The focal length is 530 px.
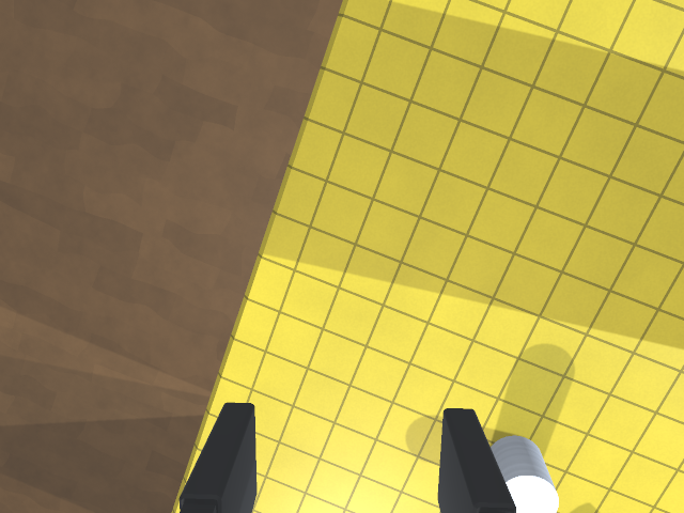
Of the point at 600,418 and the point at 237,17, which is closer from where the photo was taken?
the point at 600,418

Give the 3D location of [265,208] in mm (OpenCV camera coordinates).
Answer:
(-163, -101, 1128)

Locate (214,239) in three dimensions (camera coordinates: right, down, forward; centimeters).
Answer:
(-27.9, -3.6, 115.9)

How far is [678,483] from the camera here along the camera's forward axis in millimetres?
186

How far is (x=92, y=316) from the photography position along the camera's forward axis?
1241 millimetres

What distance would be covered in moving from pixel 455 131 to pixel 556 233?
4.6 cm

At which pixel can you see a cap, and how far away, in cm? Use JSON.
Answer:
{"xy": [526, 475], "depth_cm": 16.8}

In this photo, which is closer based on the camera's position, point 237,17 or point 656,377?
point 656,377

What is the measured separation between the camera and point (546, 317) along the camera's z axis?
0.584 ft

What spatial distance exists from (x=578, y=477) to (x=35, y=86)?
1274mm

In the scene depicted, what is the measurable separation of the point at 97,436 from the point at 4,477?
1.016ft

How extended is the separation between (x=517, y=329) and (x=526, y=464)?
0.044 metres

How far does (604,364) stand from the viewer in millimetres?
179

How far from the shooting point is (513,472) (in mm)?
170

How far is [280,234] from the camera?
0.601 feet

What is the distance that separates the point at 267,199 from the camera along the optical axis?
112.2 cm

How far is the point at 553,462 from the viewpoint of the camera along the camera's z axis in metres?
0.190

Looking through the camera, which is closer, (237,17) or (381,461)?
(381,461)
